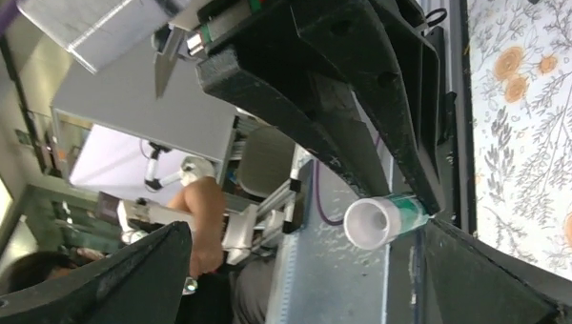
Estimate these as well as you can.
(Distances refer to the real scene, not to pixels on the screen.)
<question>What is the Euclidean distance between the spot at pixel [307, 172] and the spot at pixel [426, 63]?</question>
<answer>Around 75.6 centimeters, point to point.</answer>
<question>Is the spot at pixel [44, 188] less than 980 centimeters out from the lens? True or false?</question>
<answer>true</answer>
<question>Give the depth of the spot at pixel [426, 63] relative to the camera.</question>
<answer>It's about 19.3 centimeters away.</answer>
